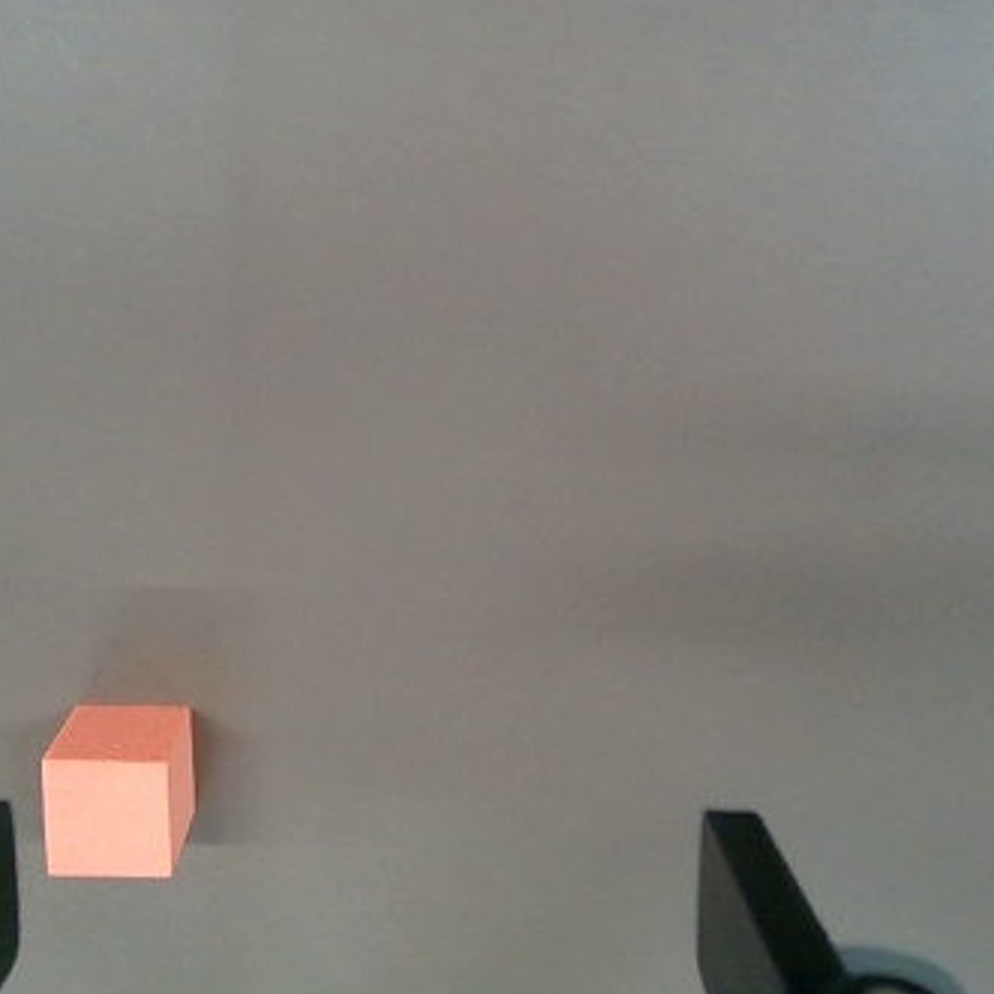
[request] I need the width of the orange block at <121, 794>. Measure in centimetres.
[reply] The width across the orange block at <121, 794> works out to 7.2 centimetres.
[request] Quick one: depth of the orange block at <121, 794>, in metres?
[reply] The distance between the lens and the orange block at <121, 794> is 0.553 metres.
